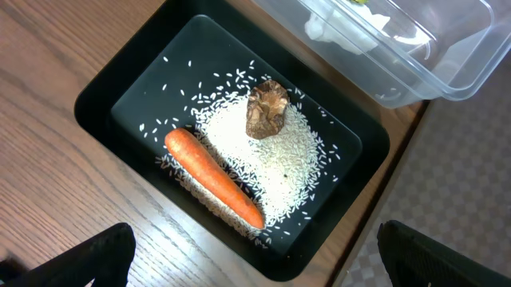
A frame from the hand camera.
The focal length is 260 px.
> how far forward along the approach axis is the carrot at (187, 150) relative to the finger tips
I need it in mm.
153 mm.
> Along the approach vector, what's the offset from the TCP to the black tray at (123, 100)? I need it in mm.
205 mm.
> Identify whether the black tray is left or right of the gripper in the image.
Left.
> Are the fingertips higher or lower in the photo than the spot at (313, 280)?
Higher.
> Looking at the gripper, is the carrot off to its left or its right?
Left.
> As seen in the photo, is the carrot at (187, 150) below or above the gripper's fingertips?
Above.
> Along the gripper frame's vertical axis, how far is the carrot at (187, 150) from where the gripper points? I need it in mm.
Down 45 mm.
